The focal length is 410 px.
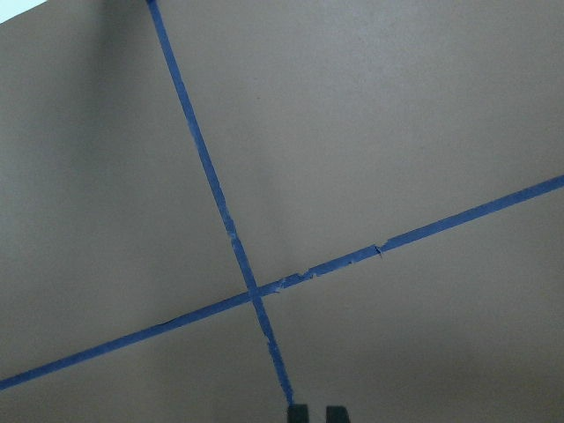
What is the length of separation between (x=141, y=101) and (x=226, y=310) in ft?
0.787

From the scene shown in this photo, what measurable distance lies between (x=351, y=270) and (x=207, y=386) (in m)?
0.181

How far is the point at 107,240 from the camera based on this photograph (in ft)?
1.414

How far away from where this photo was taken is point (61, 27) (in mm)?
465

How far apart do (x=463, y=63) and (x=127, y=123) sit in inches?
13.66

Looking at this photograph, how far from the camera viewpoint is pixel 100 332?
0.422 meters

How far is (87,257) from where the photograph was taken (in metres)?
0.433

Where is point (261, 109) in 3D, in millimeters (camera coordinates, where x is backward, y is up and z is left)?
(-417, 103, 22)

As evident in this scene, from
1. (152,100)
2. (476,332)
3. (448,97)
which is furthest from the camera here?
(152,100)

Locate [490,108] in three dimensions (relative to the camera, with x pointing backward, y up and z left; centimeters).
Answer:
(-38.1, 9.5, -19.4)

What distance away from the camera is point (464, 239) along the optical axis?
1.224 ft

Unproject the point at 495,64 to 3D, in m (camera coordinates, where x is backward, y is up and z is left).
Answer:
(-0.384, 0.137, -0.201)

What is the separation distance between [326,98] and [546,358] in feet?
1.014

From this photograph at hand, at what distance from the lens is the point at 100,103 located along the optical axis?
44.8 cm

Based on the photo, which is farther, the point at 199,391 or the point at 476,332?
the point at 199,391

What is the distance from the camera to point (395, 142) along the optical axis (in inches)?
15.43

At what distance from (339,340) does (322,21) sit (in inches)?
12.48

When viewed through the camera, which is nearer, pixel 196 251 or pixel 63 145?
pixel 196 251

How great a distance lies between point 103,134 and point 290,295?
266mm

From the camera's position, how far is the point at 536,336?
356mm

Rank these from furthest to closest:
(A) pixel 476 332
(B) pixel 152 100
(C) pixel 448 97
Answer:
(B) pixel 152 100
(C) pixel 448 97
(A) pixel 476 332

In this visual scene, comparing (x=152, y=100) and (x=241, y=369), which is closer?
(x=241, y=369)

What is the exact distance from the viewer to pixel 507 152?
374 millimetres
